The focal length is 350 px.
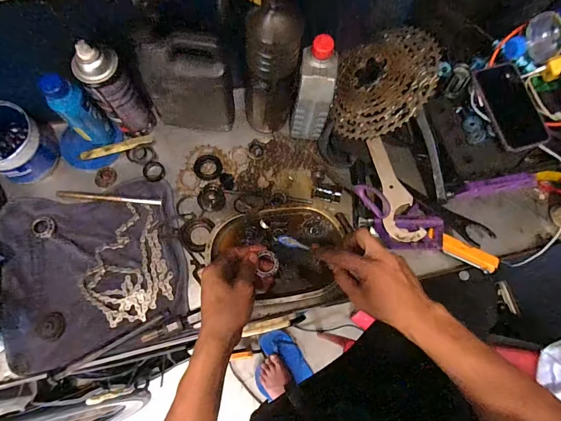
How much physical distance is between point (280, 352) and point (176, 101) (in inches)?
39.41

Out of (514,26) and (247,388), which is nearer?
(514,26)

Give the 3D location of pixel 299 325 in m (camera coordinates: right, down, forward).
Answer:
(0.073, 0.435, 1.314)

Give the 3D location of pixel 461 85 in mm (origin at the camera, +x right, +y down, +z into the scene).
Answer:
(306, -210, 606)

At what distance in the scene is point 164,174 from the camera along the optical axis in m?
0.615

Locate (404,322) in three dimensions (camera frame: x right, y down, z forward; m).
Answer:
(0.150, 0.136, 0.423)

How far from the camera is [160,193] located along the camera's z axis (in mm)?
601

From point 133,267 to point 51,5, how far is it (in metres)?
0.359

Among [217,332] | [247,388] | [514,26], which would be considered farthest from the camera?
[247,388]

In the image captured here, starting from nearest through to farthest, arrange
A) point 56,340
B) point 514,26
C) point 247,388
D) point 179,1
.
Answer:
point 179,1
point 56,340
point 514,26
point 247,388

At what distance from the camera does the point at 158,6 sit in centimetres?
45.4

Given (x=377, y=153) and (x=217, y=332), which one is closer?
(x=217, y=332)

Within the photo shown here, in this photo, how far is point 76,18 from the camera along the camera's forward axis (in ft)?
1.477

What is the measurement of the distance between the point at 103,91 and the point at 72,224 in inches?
8.71

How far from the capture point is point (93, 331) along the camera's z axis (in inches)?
20.46

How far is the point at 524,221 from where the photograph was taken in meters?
0.617

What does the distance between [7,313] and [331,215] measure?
1.675ft

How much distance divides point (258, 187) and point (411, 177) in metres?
0.280

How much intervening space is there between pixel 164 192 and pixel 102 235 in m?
0.120

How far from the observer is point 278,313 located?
549 millimetres

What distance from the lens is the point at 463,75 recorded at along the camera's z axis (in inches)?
23.76

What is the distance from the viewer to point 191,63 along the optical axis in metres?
0.504

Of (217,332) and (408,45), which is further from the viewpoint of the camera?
(408,45)
